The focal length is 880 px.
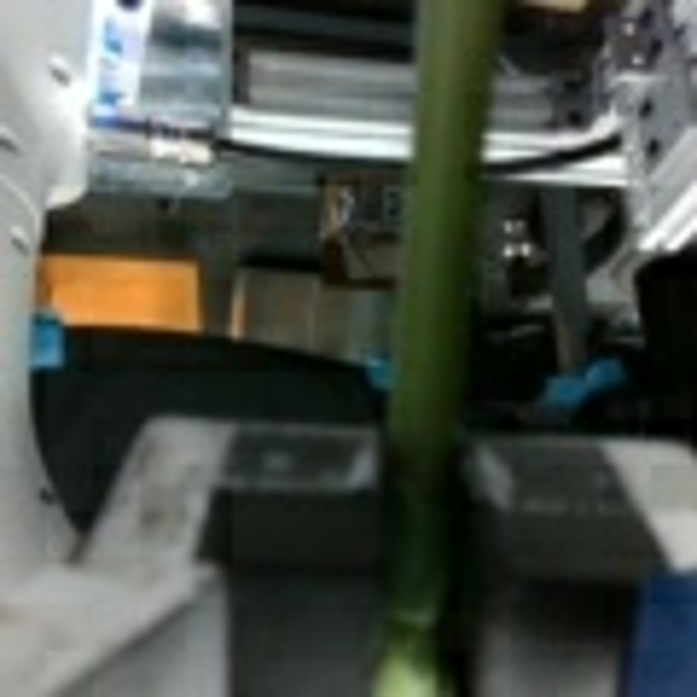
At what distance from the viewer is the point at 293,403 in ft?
3.34

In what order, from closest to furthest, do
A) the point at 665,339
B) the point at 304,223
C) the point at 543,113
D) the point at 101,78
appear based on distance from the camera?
the point at 101,78
the point at 543,113
the point at 665,339
the point at 304,223

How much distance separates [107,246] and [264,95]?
5.497ft

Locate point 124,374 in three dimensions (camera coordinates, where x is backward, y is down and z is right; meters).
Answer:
(-1.007, -0.002, -0.287)

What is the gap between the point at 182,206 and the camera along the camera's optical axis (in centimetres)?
202.7

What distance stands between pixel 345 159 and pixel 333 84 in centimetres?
11.1

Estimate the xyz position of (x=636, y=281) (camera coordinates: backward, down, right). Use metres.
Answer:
(-1.627, -0.174, 0.477)

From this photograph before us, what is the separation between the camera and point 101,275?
2.19 m

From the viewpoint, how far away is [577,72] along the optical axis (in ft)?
1.92

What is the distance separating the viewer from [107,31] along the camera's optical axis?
1.372 feet

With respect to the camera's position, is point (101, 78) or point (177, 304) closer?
point (101, 78)

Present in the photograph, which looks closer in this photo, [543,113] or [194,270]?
[543,113]

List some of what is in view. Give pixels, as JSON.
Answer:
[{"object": "green stem", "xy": [438, 293]}]

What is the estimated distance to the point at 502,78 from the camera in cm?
60.3

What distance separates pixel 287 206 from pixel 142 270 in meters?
0.44

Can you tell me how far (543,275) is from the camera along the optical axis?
6.342ft

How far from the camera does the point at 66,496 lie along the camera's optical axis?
946 mm

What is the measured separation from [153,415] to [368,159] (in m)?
0.56
